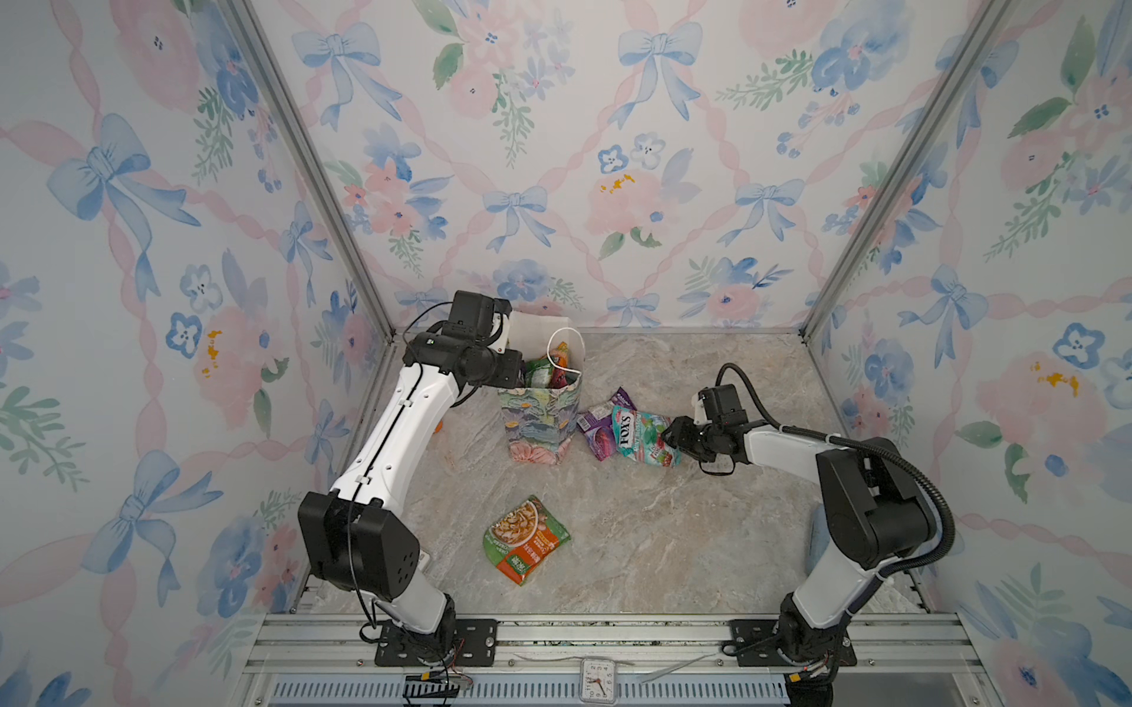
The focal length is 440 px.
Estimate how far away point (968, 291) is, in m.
0.77
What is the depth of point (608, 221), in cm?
102.3
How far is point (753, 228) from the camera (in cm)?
103.4
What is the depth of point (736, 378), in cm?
113.4
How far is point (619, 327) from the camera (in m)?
1.27
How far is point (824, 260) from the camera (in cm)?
109.5
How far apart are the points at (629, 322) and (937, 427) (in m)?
0.72
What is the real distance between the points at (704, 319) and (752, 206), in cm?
33.8
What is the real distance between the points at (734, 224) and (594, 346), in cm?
45.7
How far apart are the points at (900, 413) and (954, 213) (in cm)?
39.6
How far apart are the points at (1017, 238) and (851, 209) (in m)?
0.35
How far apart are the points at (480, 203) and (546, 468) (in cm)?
60.6
